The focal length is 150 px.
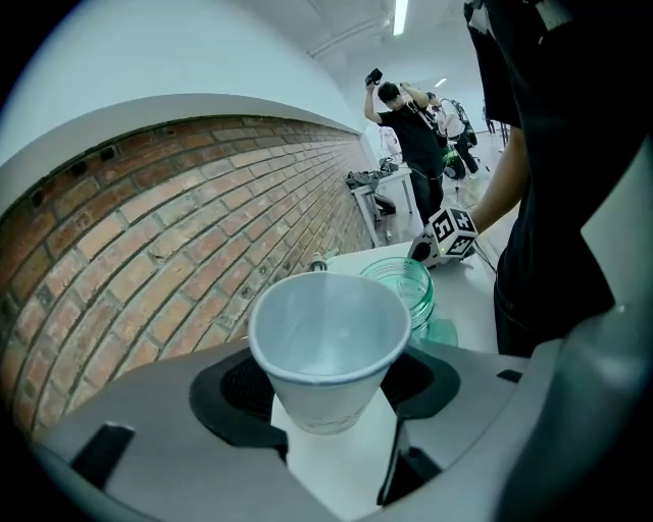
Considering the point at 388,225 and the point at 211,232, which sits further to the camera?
the point at 388,225

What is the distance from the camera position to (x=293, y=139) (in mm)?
777

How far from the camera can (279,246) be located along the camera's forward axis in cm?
57.0

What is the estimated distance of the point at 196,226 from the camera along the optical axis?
32.9cm

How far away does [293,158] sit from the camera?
748 millimetres

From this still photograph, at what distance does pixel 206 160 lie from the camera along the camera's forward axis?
0.356 metres

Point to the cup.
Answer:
[327,352]

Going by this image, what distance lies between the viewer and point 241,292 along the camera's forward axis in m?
0.411

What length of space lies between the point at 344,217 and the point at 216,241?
978 mm

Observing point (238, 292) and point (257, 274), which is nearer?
point (238, 292)

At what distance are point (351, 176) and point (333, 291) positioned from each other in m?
1.621

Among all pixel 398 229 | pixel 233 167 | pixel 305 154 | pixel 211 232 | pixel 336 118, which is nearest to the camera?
pixel 211 232

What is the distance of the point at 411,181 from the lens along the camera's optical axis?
1.312 metres

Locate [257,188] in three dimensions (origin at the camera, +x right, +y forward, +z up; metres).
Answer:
(-0.249, 0.523, 0.265)

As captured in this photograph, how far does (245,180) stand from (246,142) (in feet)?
0.634

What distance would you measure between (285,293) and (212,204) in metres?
0.442

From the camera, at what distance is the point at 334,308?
105 millimetres

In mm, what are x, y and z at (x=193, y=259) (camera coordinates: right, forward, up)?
(-322, 313, -2)
